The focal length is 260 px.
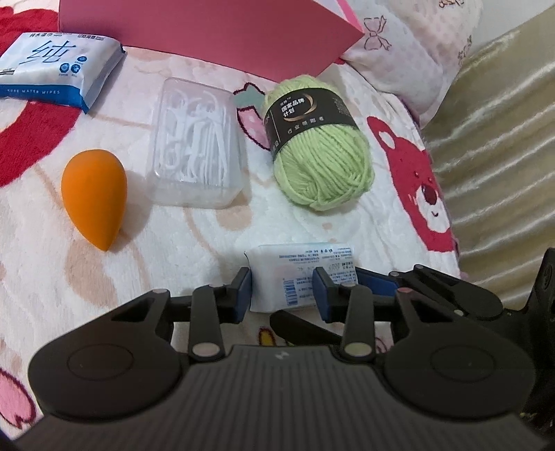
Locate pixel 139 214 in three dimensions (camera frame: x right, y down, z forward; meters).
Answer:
(-0.085, 0.000, 0.140)

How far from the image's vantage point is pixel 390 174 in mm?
319

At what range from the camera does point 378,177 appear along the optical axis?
29.8 centimetres

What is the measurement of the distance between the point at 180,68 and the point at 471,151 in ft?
2.729

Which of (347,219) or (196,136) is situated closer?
(196,136)

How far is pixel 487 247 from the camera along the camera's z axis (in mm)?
519

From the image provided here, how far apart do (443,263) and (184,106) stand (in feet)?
1.270

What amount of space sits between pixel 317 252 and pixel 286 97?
4.66 inches

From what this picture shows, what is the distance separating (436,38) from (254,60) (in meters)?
0.402

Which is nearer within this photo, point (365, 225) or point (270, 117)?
point (270, 117)

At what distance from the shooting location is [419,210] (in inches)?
13.24

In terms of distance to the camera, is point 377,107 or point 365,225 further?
point 377,107

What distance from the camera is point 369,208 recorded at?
26.3cm

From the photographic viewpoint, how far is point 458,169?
0.673m

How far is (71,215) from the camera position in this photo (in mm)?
100

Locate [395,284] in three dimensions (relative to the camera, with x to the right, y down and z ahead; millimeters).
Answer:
(83, 51, 171)

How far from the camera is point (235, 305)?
0.100 meters

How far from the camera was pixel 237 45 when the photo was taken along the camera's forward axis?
206mm

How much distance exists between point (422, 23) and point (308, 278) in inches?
19.77

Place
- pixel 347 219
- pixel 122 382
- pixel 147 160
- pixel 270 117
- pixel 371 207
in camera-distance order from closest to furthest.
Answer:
pixel 122 382, pixel 147 160, pixel 270 117, pixel 347 219, pixel 371 207

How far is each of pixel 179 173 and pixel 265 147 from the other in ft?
0.313

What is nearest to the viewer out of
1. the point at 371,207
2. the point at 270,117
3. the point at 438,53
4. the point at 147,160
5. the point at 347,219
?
the point at 147,160

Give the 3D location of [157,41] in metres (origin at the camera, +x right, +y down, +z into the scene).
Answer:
(-0.112, -0.158, 0.177)
